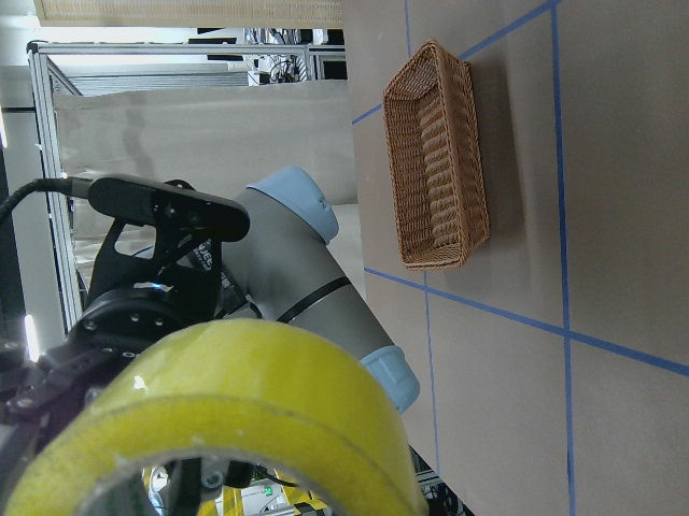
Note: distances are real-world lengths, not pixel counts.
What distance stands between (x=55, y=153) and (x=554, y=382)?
5.433 ft

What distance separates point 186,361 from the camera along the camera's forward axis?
0.419ft

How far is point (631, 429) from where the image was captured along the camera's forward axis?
21.17 inches

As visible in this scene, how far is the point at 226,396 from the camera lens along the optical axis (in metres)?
0.116

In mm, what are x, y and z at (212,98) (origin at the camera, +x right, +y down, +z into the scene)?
(-490, -587, 1842)

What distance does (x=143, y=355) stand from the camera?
138 millimetres

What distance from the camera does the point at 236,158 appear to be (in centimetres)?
187.5

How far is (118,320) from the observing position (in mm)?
272

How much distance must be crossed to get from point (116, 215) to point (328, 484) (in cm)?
21.6

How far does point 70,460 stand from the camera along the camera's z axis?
111 millimetres

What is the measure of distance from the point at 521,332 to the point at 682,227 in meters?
0.295

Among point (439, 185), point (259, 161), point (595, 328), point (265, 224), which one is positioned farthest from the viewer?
point (259, 161)

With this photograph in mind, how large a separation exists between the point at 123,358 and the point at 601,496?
58.7 cm

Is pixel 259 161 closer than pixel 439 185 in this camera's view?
No

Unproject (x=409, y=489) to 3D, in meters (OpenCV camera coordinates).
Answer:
(0.016, 0.057, 0.120)

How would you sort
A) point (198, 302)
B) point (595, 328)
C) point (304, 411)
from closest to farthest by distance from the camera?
1. point (304, 411)
2. point (198, 302)
3. point (595, 328)

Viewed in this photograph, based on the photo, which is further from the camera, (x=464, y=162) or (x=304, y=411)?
(x=464, y=162)

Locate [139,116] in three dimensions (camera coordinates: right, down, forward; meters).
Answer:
(-0.731, -0.498, 1.766)

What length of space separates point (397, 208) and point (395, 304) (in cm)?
31.2

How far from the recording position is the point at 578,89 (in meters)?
0.557

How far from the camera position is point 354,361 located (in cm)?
15.5

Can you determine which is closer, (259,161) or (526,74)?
(526,74)

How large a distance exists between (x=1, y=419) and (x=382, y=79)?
1.039 meters
